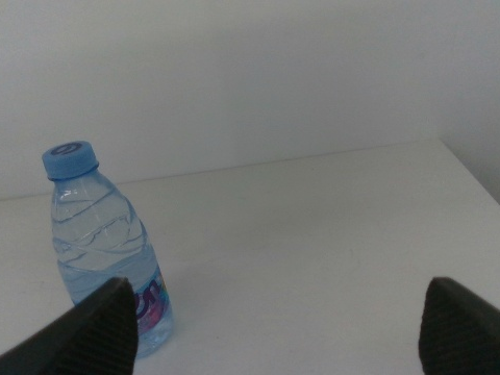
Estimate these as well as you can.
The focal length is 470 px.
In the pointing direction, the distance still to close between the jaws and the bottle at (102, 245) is 180 mm.
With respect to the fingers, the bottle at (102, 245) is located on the left.
